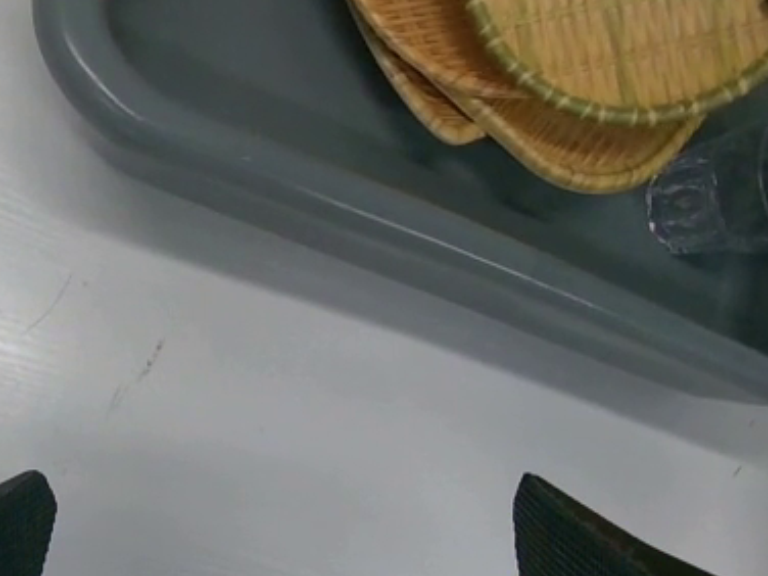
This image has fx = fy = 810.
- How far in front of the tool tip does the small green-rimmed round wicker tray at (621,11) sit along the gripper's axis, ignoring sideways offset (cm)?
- ~30.0 centimetres
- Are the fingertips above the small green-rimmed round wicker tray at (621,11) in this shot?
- no
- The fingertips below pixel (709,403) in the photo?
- yes
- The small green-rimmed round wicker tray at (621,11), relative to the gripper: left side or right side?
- right
